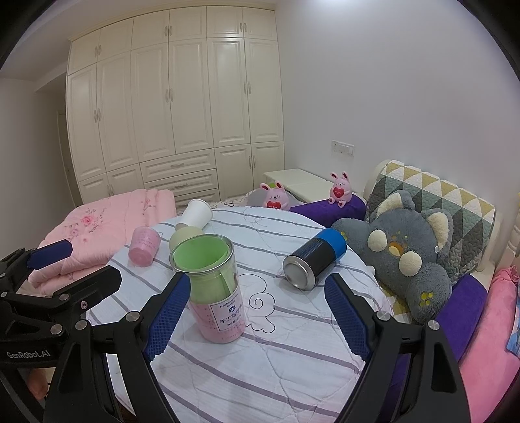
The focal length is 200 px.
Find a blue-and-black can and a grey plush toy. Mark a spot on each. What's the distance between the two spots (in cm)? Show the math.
Blue-and-black can: at (314, 260), depth: about 28.7 cm
Grey plush toy: at (407, 251), depth: about 58.1 cm
Difference across the image: about 46.9 cm
Depth difference = 58.1 - 28.7 = 29.4 cm
Straight-line distance = sqrt(difference across the image^2 + depth difference^2) = sqrt(46.9^2 + 29.4^2) = 55.4 cm
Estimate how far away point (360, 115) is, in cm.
104.3
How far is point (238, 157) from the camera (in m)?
2.04
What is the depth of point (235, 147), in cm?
198.7
